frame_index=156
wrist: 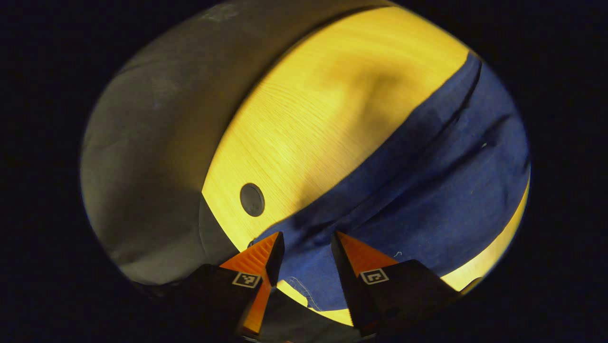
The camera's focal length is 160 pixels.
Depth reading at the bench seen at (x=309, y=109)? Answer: 14.6 cm.
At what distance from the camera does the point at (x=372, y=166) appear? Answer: 12.5 cm.
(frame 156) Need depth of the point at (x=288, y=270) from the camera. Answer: 17.6 cm.
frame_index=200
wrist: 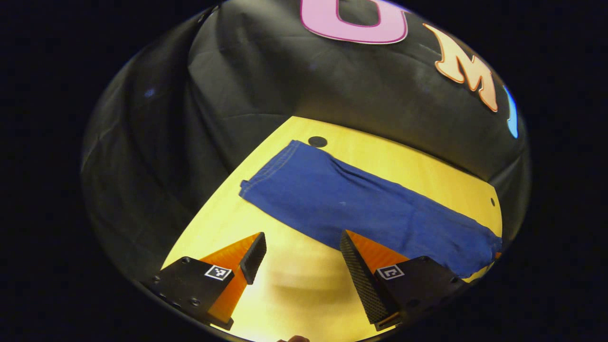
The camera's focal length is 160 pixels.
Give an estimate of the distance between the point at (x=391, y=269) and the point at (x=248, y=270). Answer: 9.6 cm.
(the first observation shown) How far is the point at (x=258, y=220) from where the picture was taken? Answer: 20.2 cm.
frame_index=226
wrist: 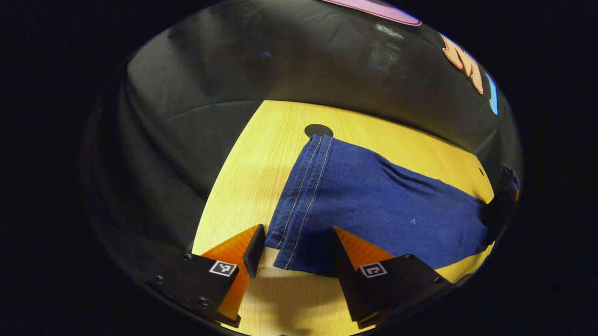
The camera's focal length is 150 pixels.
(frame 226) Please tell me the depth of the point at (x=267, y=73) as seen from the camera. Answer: 27.5 cm.
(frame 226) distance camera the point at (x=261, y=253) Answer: 12.6 cm.
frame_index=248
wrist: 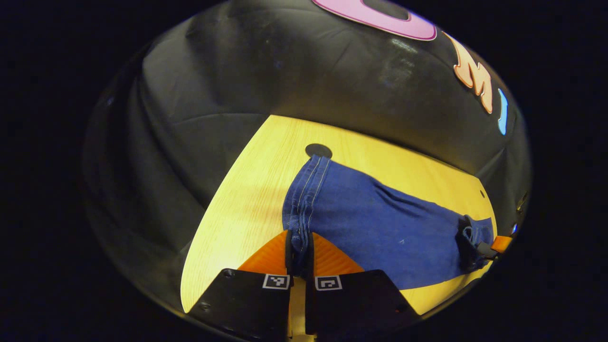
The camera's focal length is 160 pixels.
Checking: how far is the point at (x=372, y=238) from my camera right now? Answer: 15.8 cm.
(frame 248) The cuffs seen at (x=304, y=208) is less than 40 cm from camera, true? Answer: Yep.
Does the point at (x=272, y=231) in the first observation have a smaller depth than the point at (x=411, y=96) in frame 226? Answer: Yep.
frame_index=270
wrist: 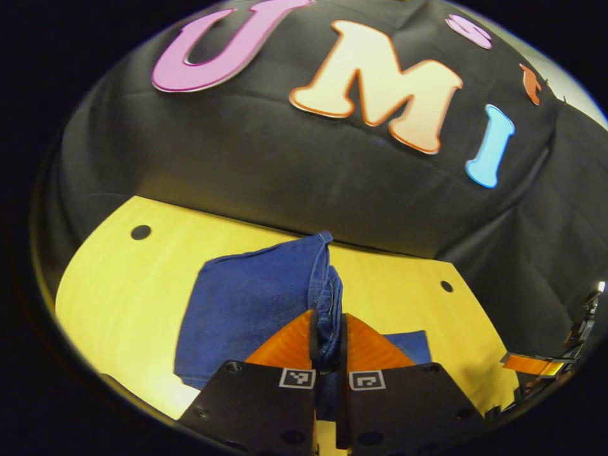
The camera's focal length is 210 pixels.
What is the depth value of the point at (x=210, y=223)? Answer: 45.7 cm.
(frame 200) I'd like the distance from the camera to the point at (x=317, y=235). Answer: 21.7 cm.
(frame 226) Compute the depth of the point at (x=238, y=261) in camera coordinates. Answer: 7.5 cm.
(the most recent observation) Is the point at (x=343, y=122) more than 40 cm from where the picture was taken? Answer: Nope.
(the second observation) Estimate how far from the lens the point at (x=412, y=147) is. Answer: 38.8 cm.
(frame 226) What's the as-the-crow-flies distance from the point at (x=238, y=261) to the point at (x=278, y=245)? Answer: 6.1 cm.
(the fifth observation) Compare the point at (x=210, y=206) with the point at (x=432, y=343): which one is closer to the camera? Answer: The point at (x=432, y=343).
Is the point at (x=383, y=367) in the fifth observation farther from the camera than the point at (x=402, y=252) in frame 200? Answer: Nope.
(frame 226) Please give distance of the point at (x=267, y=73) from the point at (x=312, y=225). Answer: 35.6 cm.
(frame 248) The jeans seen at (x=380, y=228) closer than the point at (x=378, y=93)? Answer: Yep.
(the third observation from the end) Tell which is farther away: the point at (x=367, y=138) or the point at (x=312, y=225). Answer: The point at (x=367, y=138).
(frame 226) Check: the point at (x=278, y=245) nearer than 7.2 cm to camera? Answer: Nope.
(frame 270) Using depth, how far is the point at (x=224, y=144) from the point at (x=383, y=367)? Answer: 43.0 cm.
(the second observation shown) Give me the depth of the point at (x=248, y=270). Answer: 8.2 cm.
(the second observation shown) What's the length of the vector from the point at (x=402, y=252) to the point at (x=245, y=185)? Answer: 31.7 cm.
